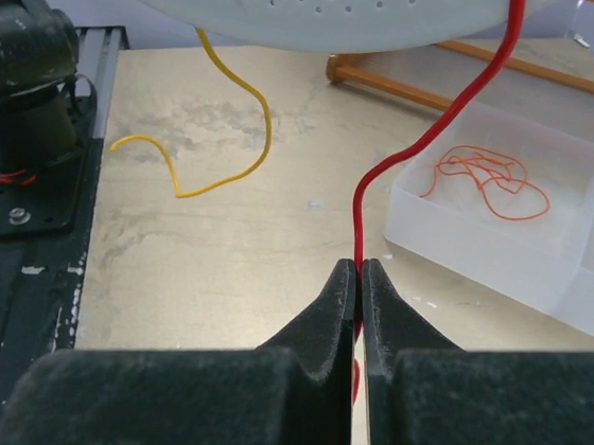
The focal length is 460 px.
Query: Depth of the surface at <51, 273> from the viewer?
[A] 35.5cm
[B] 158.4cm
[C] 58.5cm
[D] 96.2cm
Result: A
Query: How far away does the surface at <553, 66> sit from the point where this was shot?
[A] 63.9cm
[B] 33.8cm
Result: A
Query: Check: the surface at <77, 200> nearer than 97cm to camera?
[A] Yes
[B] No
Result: A
